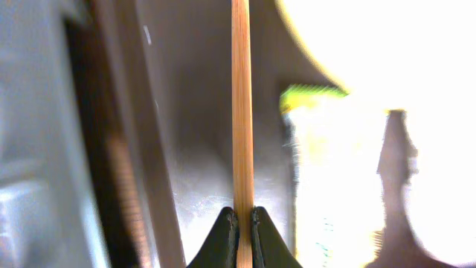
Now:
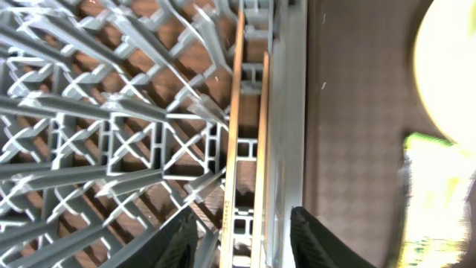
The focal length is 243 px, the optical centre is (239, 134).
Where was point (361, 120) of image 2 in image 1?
[217, 82]
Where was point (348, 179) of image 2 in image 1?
[213, 171]
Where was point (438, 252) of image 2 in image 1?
[345, 242]
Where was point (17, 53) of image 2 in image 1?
out of view
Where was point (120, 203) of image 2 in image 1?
out of view
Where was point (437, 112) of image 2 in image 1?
[319, 50]
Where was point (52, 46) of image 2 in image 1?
out of view
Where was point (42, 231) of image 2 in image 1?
out of view
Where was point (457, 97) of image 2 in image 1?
[343, 22]
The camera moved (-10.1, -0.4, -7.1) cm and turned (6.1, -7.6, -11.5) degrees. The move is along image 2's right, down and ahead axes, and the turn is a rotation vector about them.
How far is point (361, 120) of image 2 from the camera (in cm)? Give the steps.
In image 1: (217, 82)
Lens distortion: small
With the camera's turn undone = (217, 82) rotated by (-6.1, 7.6, 11.5) degrees = (257, 108)
Parallax in x = 257 - 361 = -104 px
Pixels from centre = 257 - 239 = 18 px
Depth = (focal length × move right - pixels from centre × move ahead) / parallax = (243 × (-10.1) - 18 × (-7.1)) / (-104) = (-2454.3 - (-127.8)) / (-104) = -2326.5 / (-104) = 22.4 cm
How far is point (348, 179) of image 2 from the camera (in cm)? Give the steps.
In image 1: (213, 171)
Lens distortion: small
With the camera's turn undone = (213, 171) rotated by (-6.1, 7.6, 11.5) degrees = (235, 195)
Parallax in x = 235 - 348 = -113 px
Pixels from centre = 235 - 239 = -4 px
Depth = (focal length × move right - pixels from centre × move ahead) / parallax = (243 × (-10.1) - (-4) × (-7.1)) / (-113) = (-2454.3 - 28.4) / (-113) = -2482.7 / (-113) = 22.0 cm
